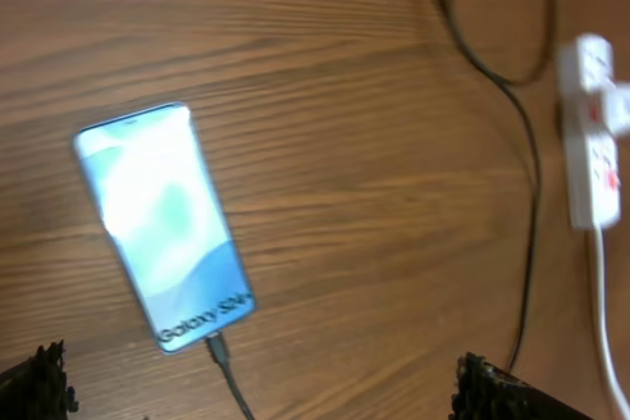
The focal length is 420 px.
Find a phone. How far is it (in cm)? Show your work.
Pixel: (137, 149)
Edges: (128, 116), (203, 336)
Span in pixels = √((203 − 128)² + (336 − 116)²) = 232 px
Real span ≈ 15.6 cm
Depth = focal length × real span / span in pixels = 420 × 15.6 / 232 = 28.2 cm
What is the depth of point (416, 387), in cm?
39.0
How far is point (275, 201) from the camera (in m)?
0.320
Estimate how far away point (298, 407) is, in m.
0.337
